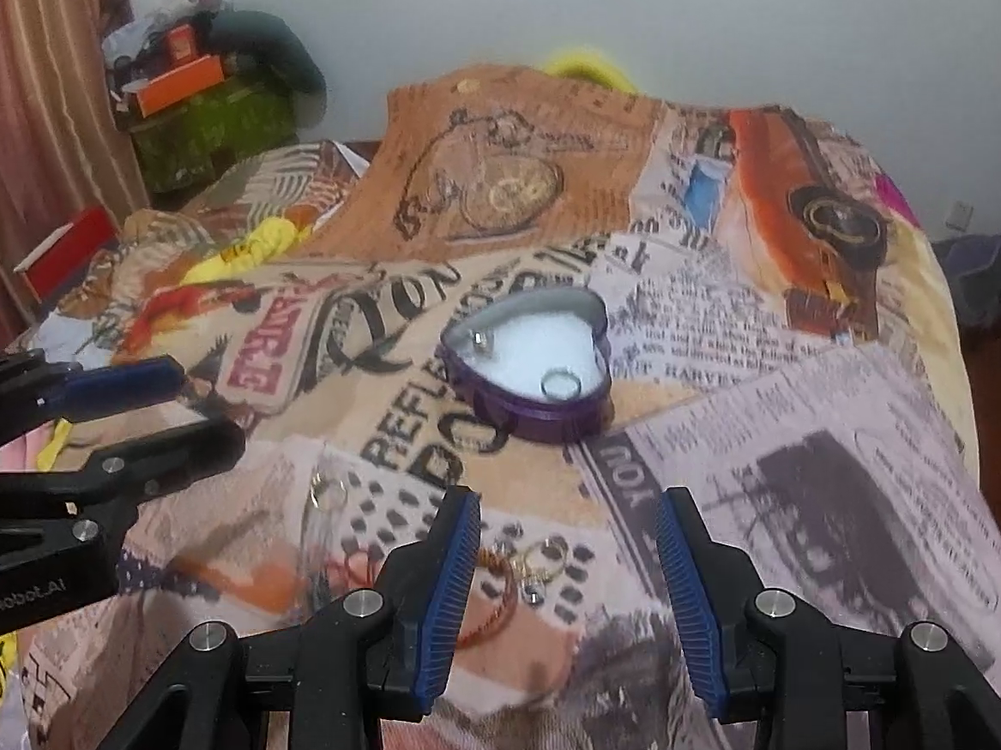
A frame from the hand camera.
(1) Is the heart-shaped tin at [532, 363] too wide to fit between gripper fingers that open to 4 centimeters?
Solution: yes
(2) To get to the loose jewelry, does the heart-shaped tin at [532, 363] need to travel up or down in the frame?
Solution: down
